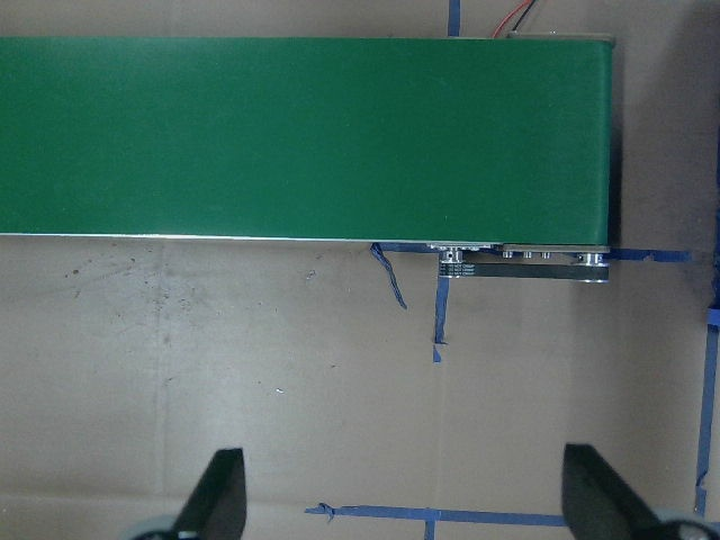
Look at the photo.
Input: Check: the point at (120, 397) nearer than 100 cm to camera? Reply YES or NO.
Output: YES
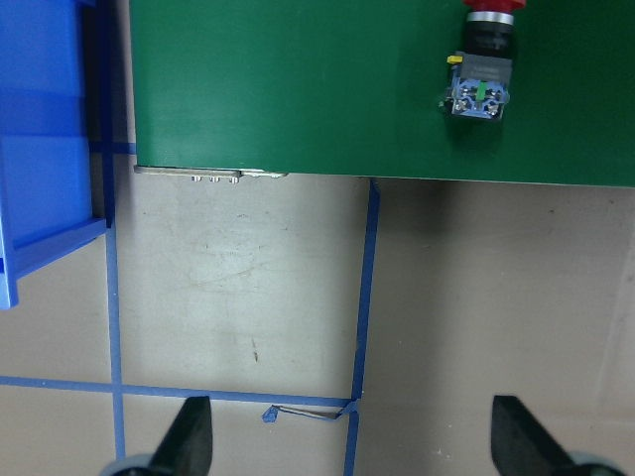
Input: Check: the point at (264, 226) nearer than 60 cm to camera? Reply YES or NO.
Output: YES
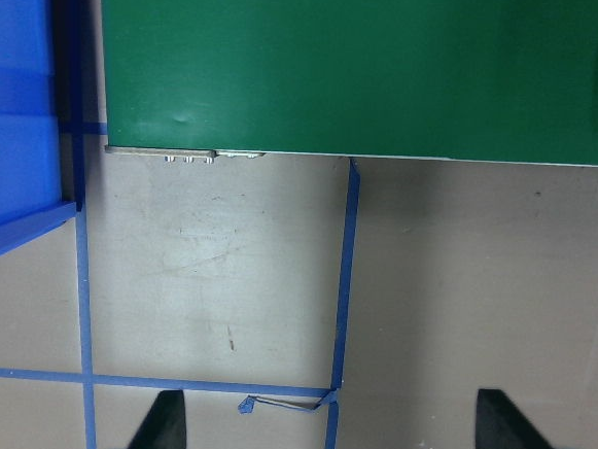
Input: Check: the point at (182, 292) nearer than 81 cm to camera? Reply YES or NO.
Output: YES
